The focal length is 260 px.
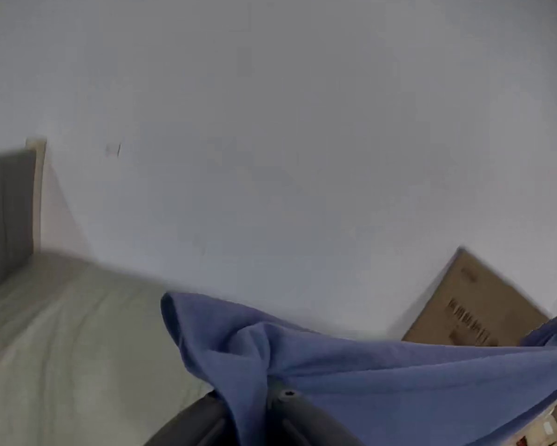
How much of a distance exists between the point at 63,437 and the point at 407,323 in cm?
120.8

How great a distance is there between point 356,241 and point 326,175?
0.239 meters

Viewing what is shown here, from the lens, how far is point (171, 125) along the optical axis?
675 millimetres

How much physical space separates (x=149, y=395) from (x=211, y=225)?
0.502m

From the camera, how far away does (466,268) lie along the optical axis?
0.860 metres

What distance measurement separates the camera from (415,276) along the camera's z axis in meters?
0.935

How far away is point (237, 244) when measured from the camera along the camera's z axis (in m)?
0.803

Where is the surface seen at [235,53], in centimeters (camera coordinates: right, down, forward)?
(-10.3, -47.4, 64.1)

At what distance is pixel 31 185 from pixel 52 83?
334 millimetres

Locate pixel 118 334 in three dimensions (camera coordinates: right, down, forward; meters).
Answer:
(-0.382, 0.256, 0.511)

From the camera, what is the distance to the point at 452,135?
78.3 centimetres

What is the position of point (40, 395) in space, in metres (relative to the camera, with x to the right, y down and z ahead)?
(-0.435, 0.295, 0.271)

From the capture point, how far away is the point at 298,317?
0.912 meters

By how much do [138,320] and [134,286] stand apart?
163 mm

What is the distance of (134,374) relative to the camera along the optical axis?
43.1 centimetres

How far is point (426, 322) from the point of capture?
0.939 meters

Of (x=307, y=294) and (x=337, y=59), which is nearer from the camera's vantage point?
(x=337, y=59)

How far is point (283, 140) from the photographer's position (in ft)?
2.396

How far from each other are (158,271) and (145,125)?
1.500ft

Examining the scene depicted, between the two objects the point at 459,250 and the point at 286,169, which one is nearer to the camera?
the point at 286,169

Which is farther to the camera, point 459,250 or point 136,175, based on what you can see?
point 459,250
